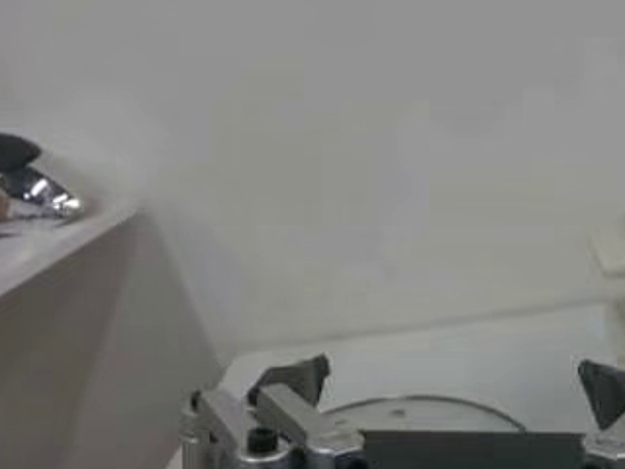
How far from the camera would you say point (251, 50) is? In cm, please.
71.6 centimeters

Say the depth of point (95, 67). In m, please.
0.757 meters

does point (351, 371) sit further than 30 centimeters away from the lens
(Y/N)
Y

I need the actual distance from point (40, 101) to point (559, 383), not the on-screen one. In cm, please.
63.9 centimeters

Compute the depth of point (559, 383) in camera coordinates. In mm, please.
587 millimeters

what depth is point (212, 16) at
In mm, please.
714 millimeters

